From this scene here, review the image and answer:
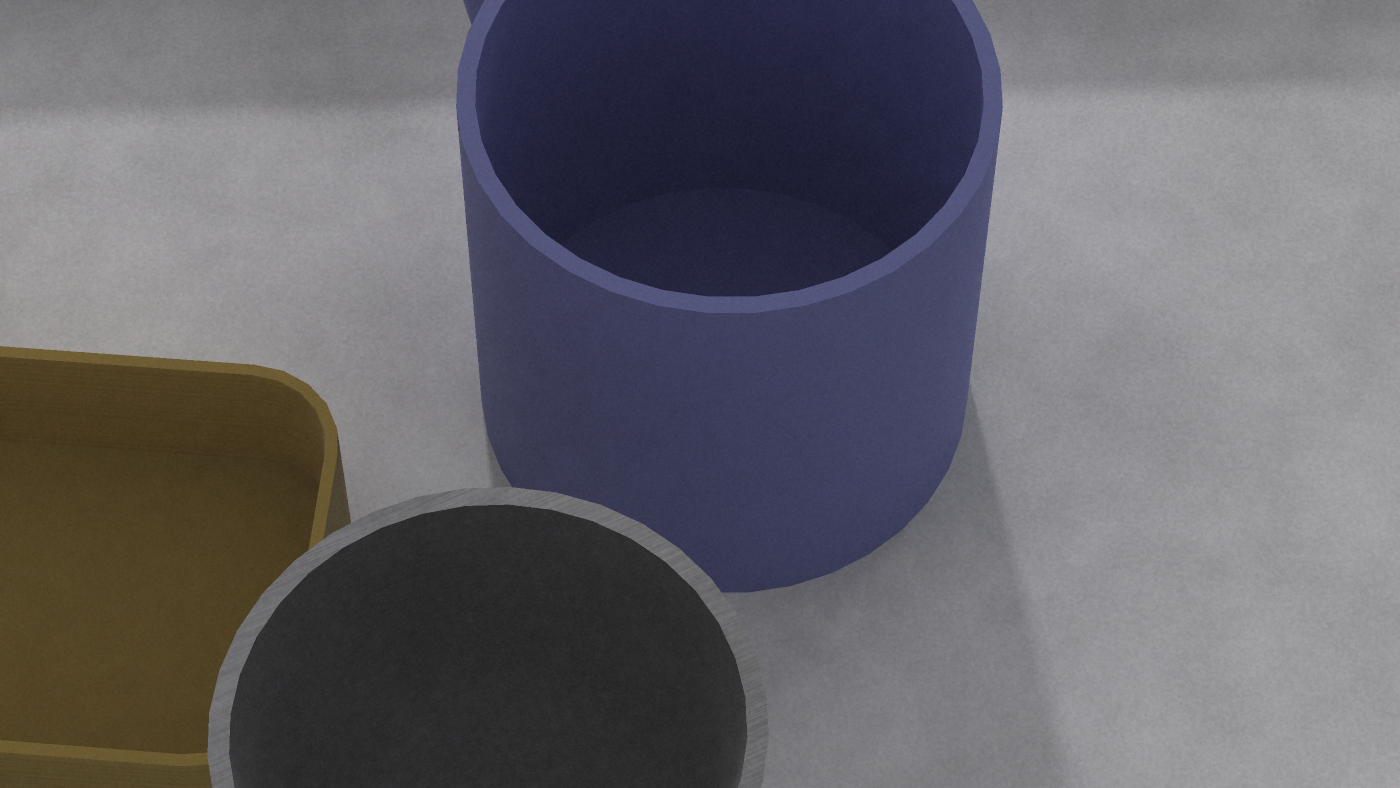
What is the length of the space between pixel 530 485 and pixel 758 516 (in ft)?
0.146

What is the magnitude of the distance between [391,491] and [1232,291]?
15.6 cm

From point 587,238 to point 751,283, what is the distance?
0.103 feet

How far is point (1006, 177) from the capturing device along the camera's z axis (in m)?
0.659

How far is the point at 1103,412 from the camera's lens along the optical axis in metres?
0.631

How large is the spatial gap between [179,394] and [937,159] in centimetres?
13.5

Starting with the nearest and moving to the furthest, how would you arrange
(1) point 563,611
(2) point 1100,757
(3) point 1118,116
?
1. (1) point 563,611
2. (2) point 1100,757
3. (3) point 1118,116

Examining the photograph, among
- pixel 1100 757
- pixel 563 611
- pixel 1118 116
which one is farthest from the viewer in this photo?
pixel 1118 116

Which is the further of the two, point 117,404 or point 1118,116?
point 1118,116

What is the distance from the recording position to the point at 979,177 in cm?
55.4

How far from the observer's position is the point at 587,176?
0.636 metres

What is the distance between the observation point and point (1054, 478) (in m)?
0.623

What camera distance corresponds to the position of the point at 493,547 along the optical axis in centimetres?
52.4

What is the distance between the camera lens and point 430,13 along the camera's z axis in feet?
2.232

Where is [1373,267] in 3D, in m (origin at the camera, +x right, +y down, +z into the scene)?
(0.123, -0.023, 0.649)

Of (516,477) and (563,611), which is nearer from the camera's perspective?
(563,611)

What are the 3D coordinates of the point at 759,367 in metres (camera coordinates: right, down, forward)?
(0.009, -0.004, 0.553)

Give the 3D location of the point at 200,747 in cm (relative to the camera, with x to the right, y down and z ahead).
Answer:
(-8.3, 5.9, 59.0)

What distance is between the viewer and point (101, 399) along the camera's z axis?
60.9 cm

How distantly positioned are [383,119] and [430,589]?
160mm

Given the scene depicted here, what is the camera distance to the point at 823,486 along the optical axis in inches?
23.13

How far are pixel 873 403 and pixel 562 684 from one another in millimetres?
70

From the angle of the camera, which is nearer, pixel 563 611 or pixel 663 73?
pixel 563 611
